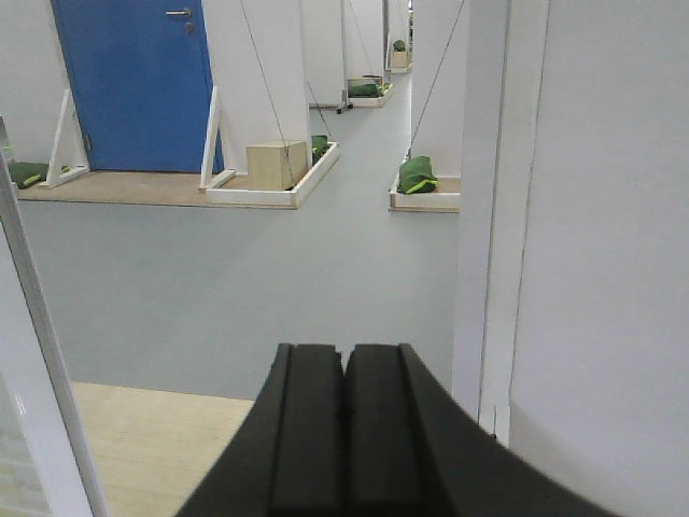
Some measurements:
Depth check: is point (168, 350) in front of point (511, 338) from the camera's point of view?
no

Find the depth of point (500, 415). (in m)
0.60

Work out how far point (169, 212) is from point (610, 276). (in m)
2.78

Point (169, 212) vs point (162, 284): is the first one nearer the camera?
no

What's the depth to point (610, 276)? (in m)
0.52

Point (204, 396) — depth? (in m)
1.52

